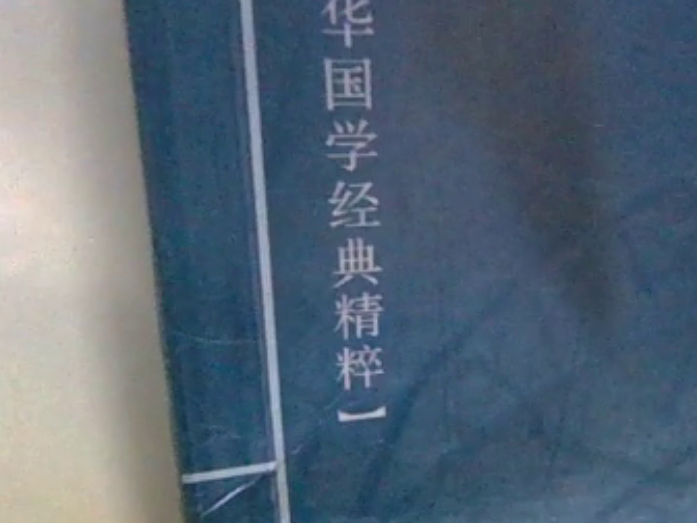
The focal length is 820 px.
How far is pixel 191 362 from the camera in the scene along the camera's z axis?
0.258 ft

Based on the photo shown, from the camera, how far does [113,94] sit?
0.261ft

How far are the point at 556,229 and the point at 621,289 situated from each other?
10 millimetres

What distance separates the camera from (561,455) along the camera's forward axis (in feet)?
0.29

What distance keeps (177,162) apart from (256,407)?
24 millimetres

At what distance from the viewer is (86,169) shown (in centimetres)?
8.1

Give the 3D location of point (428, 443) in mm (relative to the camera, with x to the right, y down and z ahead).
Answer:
(8, 19, 84)

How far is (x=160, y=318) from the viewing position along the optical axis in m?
0.08

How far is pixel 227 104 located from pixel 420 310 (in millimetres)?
26

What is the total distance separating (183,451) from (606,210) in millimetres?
49

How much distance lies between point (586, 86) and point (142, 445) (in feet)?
0.19

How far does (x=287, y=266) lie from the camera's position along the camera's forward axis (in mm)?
78

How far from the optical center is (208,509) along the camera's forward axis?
82 mm

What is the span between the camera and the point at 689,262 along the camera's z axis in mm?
85

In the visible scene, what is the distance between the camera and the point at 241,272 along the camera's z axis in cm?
7.8

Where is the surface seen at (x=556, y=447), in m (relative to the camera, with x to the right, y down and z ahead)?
(0.023, 0.021, 0.087)

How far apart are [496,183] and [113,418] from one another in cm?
4.5

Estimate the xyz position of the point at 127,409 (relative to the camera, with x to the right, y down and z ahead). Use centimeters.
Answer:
(-2.2, 1.5, 8.6)
